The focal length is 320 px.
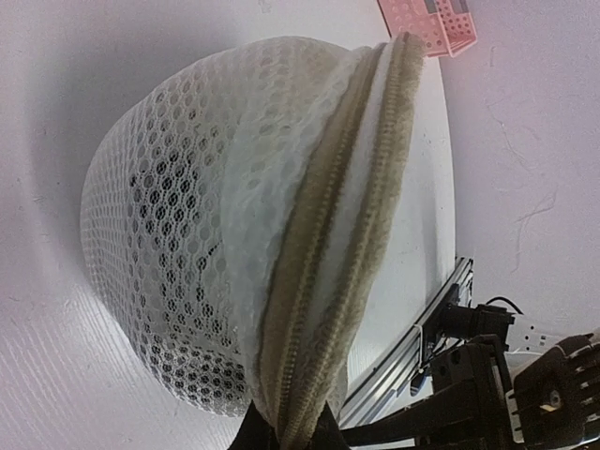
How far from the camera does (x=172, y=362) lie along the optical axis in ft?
0.294

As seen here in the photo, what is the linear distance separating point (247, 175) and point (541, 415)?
13.3cm

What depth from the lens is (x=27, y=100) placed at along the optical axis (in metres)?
0.117

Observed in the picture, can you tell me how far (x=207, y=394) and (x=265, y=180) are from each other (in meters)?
0.071

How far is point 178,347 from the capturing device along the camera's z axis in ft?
0.289

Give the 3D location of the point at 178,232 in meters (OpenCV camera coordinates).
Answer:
(-0.031, 0.003, 0.084)

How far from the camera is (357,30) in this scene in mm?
329

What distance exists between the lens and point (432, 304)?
1.754 feet

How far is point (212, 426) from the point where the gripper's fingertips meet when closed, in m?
0.171

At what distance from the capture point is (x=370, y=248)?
62mm

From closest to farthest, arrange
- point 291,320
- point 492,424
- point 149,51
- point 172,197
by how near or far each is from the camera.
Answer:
point 291,320 < point 172,197 < point 492,424 < point 149,51

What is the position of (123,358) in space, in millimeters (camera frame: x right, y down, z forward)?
(-102, 84, 163)

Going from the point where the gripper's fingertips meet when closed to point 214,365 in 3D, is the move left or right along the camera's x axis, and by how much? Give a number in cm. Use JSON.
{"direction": "left", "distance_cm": 2.2}

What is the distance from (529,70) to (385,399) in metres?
0.654

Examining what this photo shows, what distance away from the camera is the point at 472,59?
1.757 ft

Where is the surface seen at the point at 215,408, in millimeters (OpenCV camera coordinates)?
(-25, 62, 91)

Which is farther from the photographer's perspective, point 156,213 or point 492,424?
point 492,424

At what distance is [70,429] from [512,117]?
77.3 centimetres

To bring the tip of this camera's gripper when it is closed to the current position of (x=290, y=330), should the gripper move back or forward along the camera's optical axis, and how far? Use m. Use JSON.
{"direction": "back", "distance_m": 0.030}

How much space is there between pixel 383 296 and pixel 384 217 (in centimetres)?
36.0

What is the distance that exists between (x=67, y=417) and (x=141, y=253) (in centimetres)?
14.5

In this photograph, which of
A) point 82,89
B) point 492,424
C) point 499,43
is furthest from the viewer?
point 499,43

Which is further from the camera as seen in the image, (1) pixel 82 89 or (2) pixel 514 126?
(2) pixel 514 126

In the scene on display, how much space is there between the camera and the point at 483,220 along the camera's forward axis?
619mm

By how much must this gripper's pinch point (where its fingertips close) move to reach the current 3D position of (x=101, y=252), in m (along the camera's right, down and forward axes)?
(-0.079, -0.039, 0.025)

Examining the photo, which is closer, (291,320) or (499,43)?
(291,320)

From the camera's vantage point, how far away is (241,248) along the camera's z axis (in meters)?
0.067
